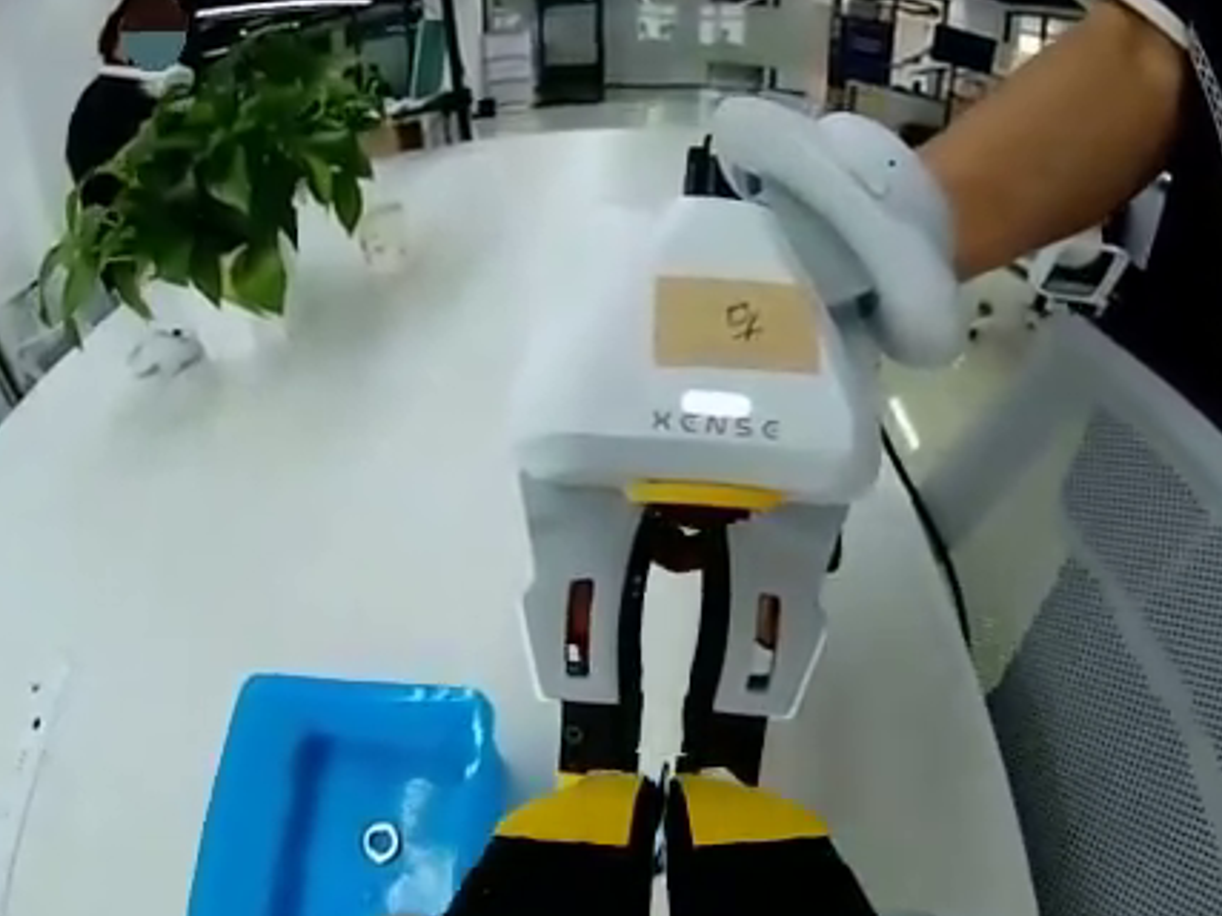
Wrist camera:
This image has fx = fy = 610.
Should the camera pan right to bring the potted green plant to the centre of the shot?
=> No
If the frame stays fixed, which way must the picture move to put the potted green plant in the centre, right or left?
=> Right
